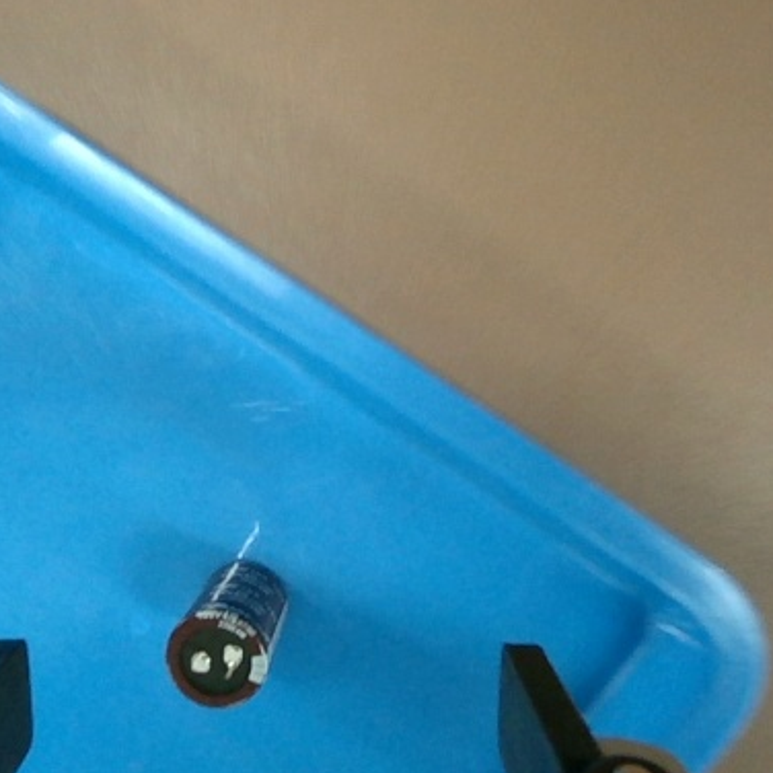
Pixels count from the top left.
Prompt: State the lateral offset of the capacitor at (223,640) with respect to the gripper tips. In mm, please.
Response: left by 16 mm

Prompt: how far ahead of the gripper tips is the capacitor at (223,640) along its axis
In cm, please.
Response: roughly 5.8 cm

